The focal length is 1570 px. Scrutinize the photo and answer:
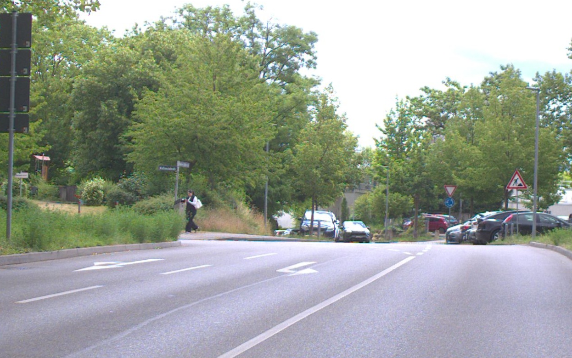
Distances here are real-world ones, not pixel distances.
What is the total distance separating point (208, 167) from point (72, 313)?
50360 millimetres

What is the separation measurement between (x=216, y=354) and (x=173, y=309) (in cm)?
393

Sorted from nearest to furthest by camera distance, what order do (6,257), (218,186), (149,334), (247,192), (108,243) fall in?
(149,334), (6,257), (108,243), (218,186), (247,192)

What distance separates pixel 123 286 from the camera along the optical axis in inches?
761

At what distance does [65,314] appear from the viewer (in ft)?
50.8

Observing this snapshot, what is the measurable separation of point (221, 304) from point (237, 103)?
50316mm

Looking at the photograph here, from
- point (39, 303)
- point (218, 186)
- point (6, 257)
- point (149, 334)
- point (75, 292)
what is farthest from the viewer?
point (218, 186)

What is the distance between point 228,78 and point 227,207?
8.07 metres

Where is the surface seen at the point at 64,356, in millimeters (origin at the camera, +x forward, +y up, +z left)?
(11975, -1342, 1693)

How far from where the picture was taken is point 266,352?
492 inches

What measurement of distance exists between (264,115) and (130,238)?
148 feet

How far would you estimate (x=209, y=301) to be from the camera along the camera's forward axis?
17104 millimetres

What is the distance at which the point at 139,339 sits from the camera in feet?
43.5

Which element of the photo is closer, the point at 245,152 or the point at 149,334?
the point at 149,334

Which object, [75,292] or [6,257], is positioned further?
[6,257]

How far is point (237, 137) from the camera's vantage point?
6617 centimetres

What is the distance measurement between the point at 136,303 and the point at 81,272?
5766 millimetres

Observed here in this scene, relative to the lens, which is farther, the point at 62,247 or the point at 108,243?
the point at 108,243

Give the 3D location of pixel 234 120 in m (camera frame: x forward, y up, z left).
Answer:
(66.79, 2.49, 2.17)

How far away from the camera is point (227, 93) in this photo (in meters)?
66.3

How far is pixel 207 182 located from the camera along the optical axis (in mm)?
69082

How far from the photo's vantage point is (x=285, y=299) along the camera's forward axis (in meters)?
17.7

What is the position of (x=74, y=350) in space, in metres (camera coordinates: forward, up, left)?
(12.36, -1.34, 1.67)
